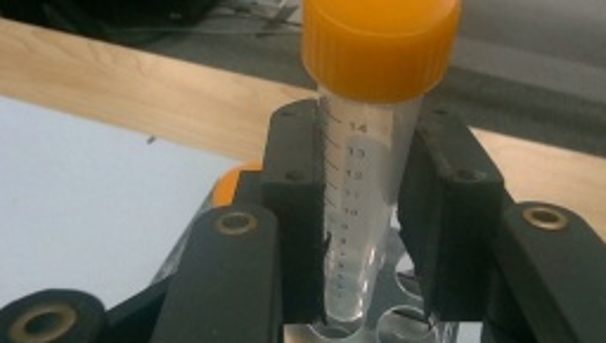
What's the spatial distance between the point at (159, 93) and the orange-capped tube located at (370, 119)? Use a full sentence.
A string stretched from the point at (159, 93) to the orange-capped tube located at (370, 119) would measure 13.6 inches.
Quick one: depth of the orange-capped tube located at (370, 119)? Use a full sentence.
The distance between the lens and the orange-capped tube located at (370, 119) is 2.8 inches.
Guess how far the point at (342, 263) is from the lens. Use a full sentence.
The depth at the point at (342, 263) is 4.2 inches.
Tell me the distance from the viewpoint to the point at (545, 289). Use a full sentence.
The point at (545, 289) sits 2.4 inches from the camera.
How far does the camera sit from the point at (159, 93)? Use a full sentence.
In camera coordinates, the point at (159, 93) has a depth of 15.4 inches.
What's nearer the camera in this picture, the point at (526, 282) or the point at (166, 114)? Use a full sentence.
Between the point at (526, 282) and the point at (166, 114), the one closer to the camera is the point at (526, 282).
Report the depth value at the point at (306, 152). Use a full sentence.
Judging by eye, the point at (306, 152) is 3.3 inches from the camera.
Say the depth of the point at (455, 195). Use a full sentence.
The photo places the point at (455, 195) at a depth of 3.0 inches.
